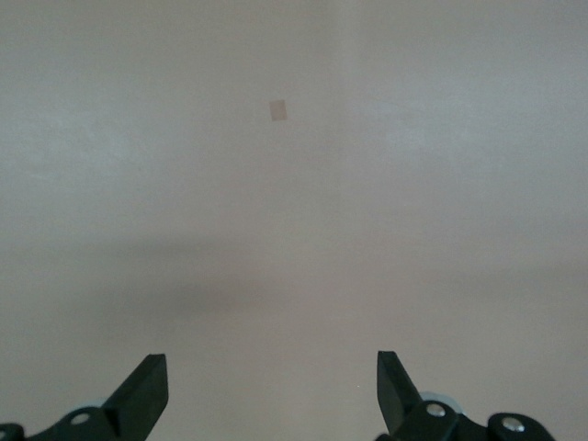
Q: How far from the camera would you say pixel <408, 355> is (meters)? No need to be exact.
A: Estimated at 0.59 meters.
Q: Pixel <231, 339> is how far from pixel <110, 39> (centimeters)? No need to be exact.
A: Roughly 50 centimeters in a straight line.
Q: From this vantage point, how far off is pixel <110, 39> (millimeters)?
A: 526 millimeters from the camera.
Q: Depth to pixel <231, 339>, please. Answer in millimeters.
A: Depth: 594 millimeters.
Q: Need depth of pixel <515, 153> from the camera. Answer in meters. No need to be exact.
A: 0.54 meters or so.
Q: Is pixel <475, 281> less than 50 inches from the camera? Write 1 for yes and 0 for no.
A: 1
